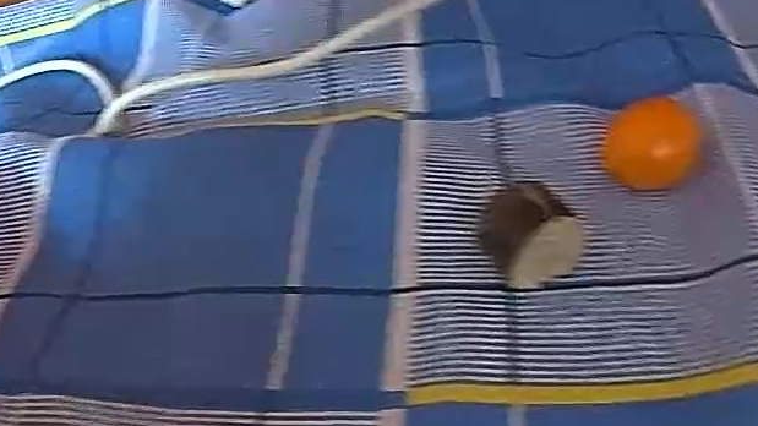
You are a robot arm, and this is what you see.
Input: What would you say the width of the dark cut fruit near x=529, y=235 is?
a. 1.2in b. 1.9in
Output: a
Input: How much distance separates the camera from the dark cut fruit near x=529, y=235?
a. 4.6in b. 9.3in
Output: b
